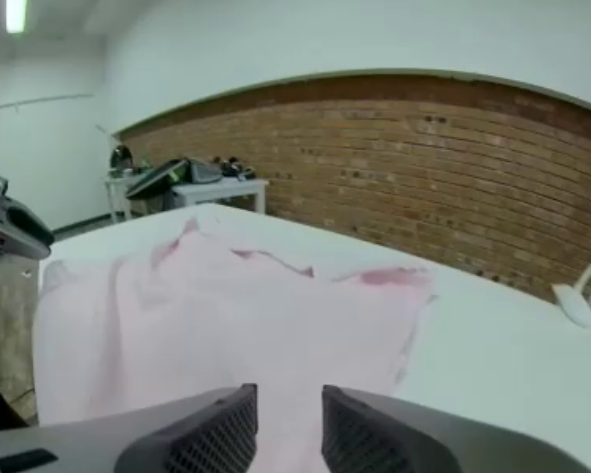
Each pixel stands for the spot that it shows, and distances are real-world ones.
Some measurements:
A straight line from pixel (431, 305) to pixel (301, 238) would be 0.3 metres long.
Measured from the camera, pixel (352, 232) is 1.6 metres away.
The estimated depth of pixel (284, 197) from the camera is 1.8 metres.
The camera sees pixel (431, 305) at a depth of 0.3 metres.
Along the camera's viewing axis, pixel (301, 238) is 0.5 metres out.
The distance between the lens and pixel (226, 372) is 0.2 metres.
